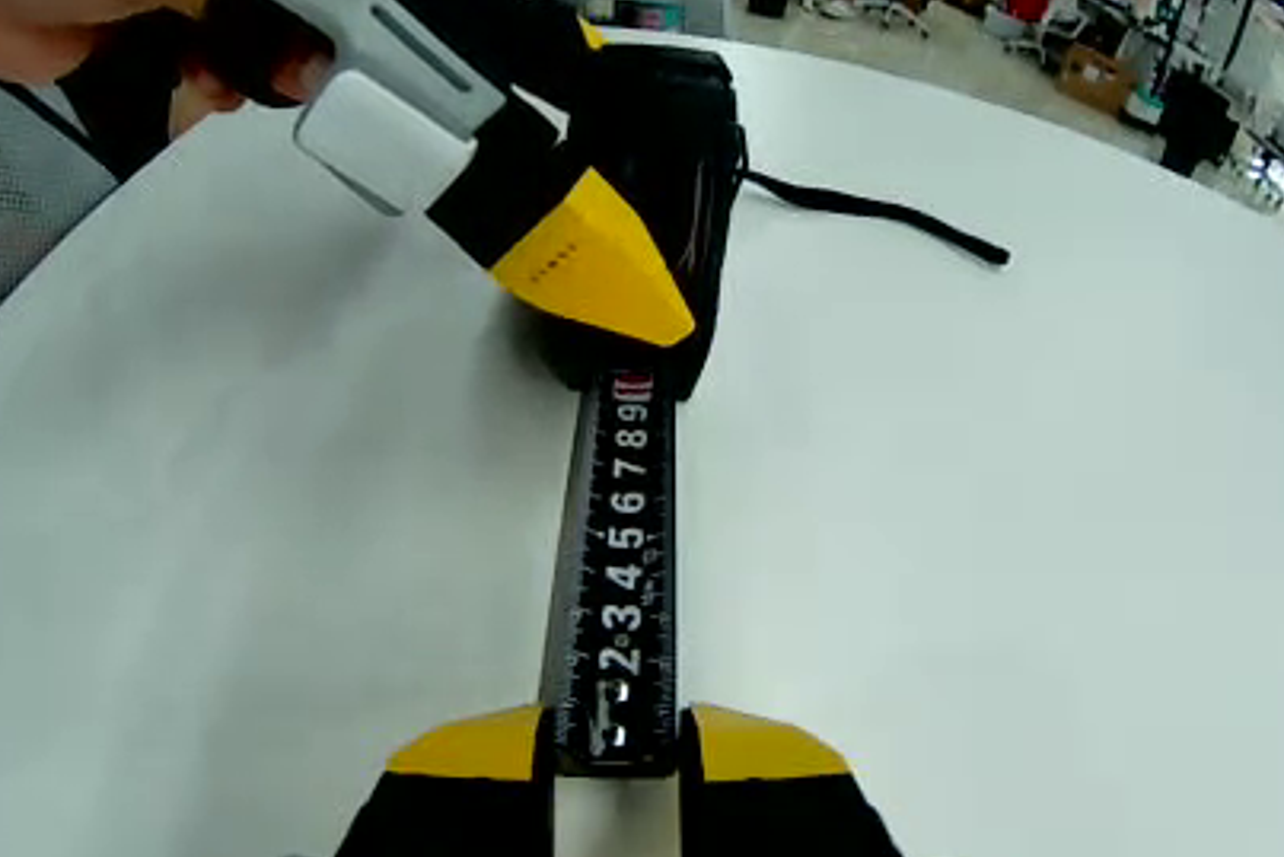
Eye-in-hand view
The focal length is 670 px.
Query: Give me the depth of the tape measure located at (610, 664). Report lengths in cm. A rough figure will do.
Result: Roughly 12 cm.
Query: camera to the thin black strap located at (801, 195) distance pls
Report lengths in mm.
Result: Roughly 280 mm.
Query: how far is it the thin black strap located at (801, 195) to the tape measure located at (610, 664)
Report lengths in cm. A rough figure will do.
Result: Roughly 22 cm.
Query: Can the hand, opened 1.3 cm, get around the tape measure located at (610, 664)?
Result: No.
